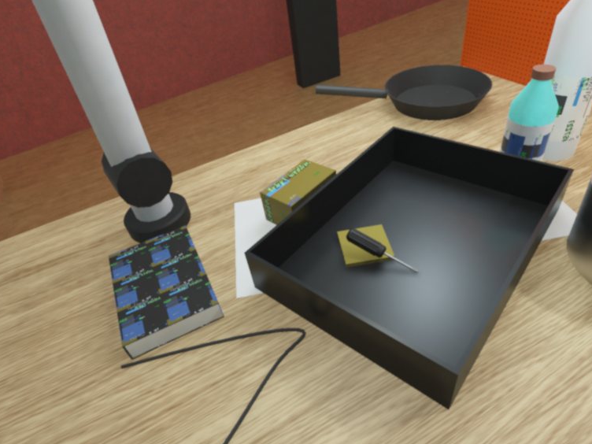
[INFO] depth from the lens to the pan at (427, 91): 1008 millimeters.
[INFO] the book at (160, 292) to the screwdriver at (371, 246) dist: 312 millimeters.
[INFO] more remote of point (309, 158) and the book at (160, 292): Point (309, 158).
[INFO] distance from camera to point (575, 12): 596 millimeters.
